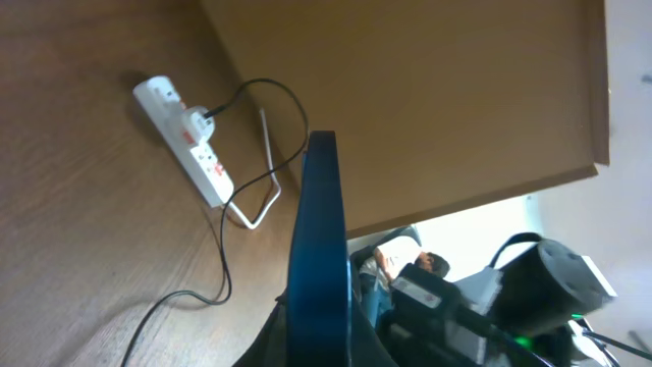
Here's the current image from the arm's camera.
Estimate the distance from the camera to the point at <166, 185>. Report lengths in cm.
44
camera to the point at <577, 274> distance pls
Report lengths in cm.
24
Order the point at <510, 42> and the point at <35, 165> by distance to the camera: which is closest?
point at <35, 165>
Could you estimate how far the point at <158, 269> is from the camera? Report lengths in cm.
38
What depth does the camera see the point at <150, 190> at? Report lengths in cm.
41
what is distance of the point at <552, 168> to the camera
Report lengths in cm.
91
